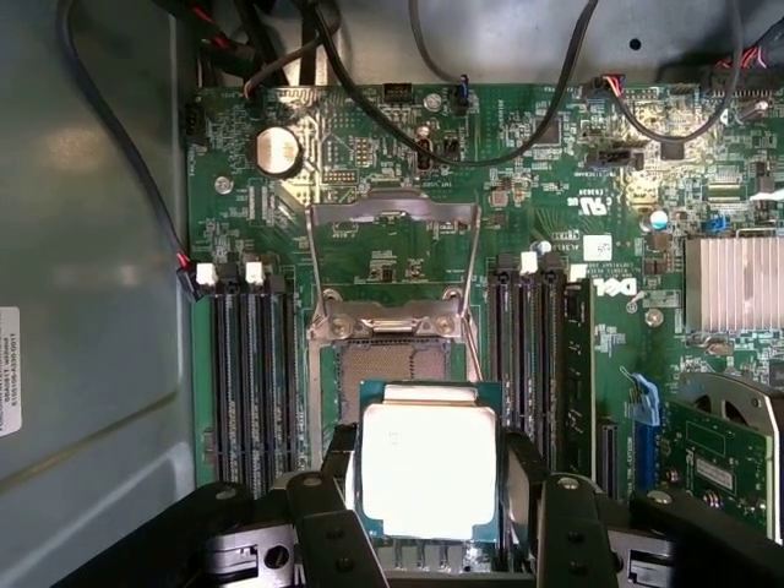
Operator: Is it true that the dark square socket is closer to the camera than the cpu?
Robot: no
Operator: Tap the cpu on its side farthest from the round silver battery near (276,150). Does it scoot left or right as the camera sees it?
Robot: left
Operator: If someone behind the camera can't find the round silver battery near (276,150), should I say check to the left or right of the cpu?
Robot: left
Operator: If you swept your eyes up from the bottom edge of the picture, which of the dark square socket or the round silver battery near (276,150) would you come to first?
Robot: the dark square socket
